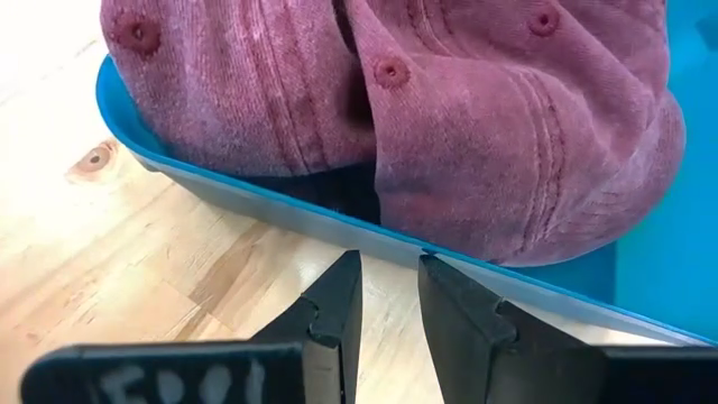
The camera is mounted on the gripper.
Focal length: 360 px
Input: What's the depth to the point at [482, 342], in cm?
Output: 6.4 centimetres.
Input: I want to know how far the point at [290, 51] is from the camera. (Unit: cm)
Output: 9.4 centimetres.
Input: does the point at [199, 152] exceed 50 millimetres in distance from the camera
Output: yep
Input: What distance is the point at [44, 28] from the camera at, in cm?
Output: It's roughly 14.1 centimetres from the lens.
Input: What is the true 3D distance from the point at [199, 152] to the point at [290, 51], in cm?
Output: About 3.9 centimetres apart.
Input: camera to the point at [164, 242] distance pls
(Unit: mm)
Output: Maybe 137 millimetres.
